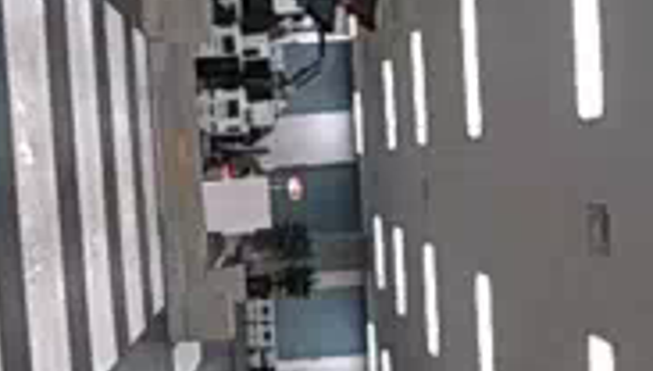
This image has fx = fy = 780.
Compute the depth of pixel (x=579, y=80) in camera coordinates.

Depth: 4.31 m.

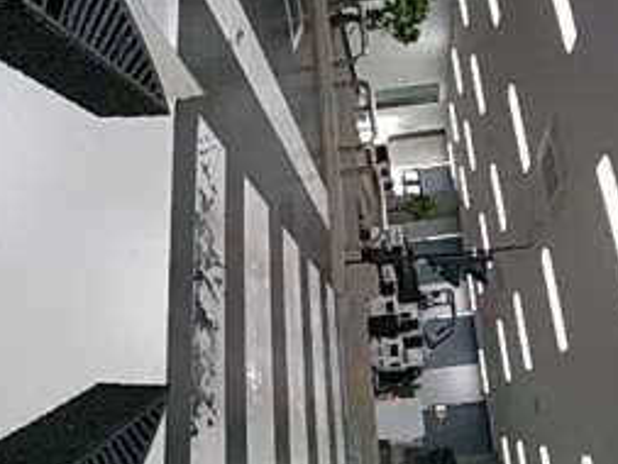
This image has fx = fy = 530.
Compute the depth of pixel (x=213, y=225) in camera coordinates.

Depth: 2.92 m.

